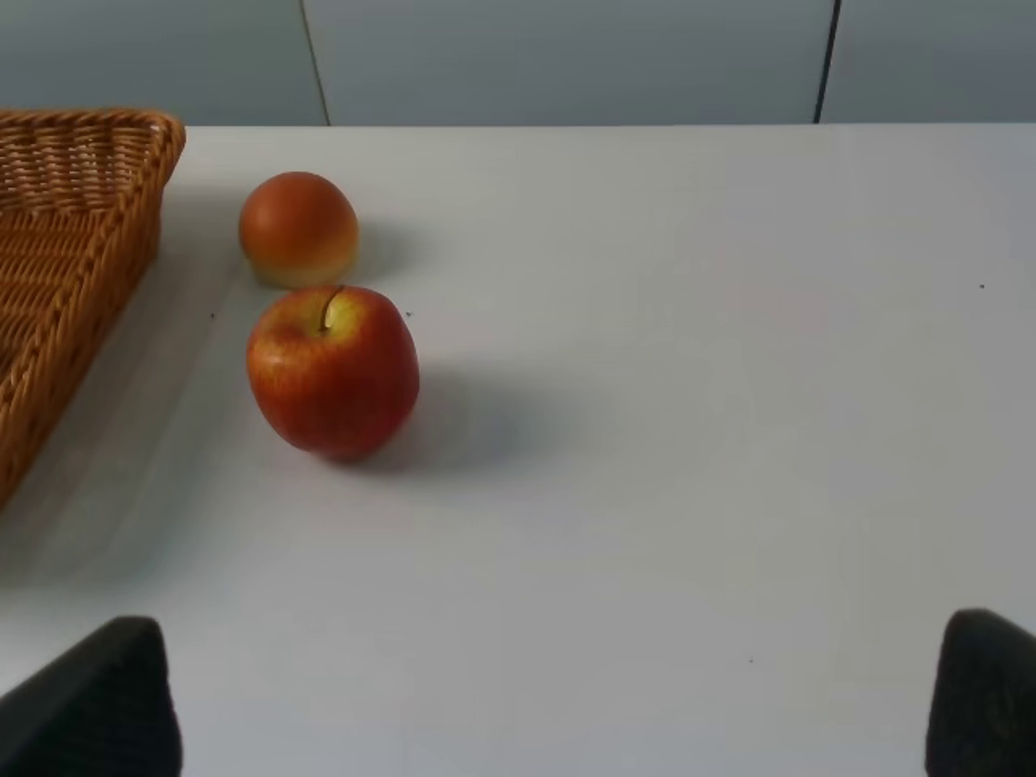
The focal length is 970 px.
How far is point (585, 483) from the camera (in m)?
0.453
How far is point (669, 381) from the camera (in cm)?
49.4
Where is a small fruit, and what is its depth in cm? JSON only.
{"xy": [300, 227], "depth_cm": 54.2}
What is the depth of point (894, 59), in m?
0.737
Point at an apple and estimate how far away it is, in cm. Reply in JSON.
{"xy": [332, 369], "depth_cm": 42.5}
